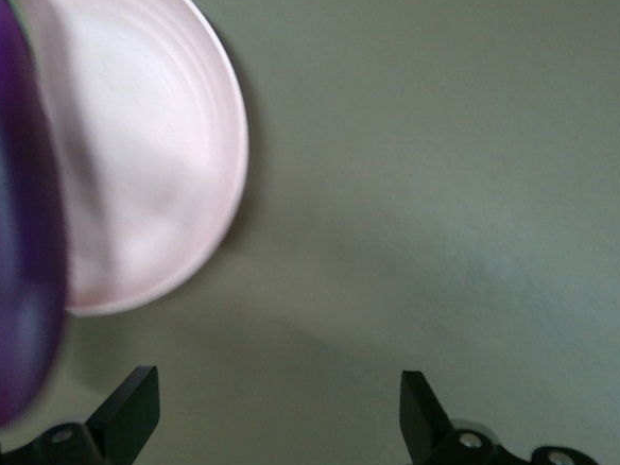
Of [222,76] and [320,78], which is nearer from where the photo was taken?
[222,76]

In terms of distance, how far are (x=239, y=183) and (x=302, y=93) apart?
0.221 feet

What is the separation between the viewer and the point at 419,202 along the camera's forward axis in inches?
10.23

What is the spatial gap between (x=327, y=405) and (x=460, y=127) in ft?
0.664

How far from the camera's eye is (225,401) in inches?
10.88

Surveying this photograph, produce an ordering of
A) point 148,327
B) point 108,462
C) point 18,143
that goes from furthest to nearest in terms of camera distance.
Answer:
point 148,327
point 18,143
point 108,462

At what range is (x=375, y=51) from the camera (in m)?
0.240

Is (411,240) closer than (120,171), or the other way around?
(120,171)

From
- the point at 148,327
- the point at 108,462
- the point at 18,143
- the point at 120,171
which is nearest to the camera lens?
the point at 108,462

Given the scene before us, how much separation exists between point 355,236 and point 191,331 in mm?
122

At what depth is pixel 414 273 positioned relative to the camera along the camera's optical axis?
26.9 centimetres

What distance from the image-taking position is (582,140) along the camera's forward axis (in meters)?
0.260

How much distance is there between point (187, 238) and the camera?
23.5 cm

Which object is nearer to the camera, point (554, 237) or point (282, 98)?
point (282, 98)

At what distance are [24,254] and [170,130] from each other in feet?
0.319

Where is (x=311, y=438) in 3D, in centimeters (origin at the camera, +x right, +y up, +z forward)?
(0.1, -14.6, 28.7)

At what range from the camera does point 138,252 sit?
0.240 meters

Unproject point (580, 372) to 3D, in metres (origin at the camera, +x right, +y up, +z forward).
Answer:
(0.194, -0.100, 0.293)

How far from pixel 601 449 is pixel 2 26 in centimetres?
45.7

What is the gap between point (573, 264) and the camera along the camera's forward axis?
0.276m

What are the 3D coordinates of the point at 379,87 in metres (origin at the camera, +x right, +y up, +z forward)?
(0.041, 0.086, 0.244)

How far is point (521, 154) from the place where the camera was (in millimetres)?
259
